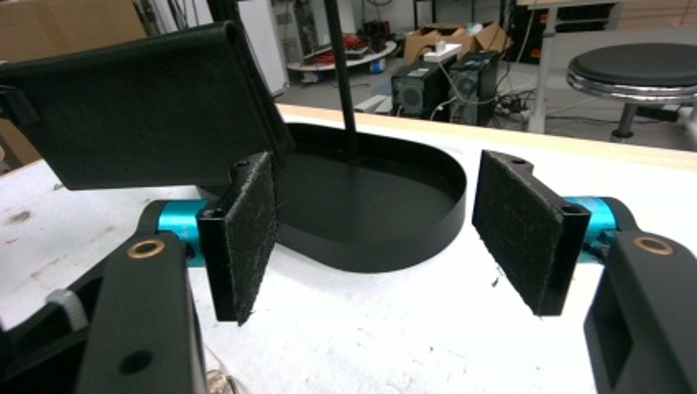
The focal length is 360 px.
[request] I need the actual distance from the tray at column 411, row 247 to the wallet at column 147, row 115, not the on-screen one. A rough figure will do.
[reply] 19 centimeters
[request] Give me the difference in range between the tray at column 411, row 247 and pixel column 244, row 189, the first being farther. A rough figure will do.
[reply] 16 centimeters
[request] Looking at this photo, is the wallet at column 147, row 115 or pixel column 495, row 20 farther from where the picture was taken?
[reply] pixel column 495, row 20
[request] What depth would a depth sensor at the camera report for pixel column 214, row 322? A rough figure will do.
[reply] 24 centimeters
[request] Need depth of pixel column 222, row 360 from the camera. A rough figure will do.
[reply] 22 centimeters
